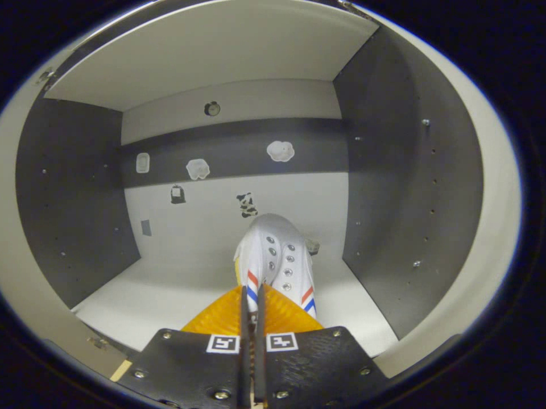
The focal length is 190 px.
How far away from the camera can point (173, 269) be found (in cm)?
33.8

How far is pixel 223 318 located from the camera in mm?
84

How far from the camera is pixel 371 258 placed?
0.833 ft

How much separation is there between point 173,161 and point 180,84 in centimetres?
19.2

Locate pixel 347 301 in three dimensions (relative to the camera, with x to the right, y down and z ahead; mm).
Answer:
(124, 171, 232)

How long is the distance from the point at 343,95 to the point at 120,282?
620 millimetres

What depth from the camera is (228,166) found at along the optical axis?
1.088 feet

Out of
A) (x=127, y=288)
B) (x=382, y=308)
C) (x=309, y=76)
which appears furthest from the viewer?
(x=309, y=76)

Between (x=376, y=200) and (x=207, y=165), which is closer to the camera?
(x=376, y=200)

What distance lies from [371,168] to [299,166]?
0.14 metres

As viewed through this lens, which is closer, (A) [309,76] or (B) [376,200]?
(B) [376,200]

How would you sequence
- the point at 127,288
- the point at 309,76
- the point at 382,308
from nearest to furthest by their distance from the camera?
the point at 382,308
the point at 127,288
the point at 309,76

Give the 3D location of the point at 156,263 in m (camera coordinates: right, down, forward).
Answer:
(-0.281, 0.164, 0.357)

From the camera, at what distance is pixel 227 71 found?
24.8 centimetres

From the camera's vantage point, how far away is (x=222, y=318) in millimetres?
83

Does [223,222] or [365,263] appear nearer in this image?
[365,263]

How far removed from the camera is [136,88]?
21.2 centimetres

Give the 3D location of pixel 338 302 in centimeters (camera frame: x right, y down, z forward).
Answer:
(10.9, 17.1, 23.5)

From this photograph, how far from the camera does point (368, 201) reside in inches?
10.62

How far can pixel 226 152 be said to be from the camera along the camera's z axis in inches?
12.83

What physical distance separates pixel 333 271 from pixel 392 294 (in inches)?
6.31

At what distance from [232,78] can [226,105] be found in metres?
0.07

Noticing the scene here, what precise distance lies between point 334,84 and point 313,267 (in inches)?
17.28
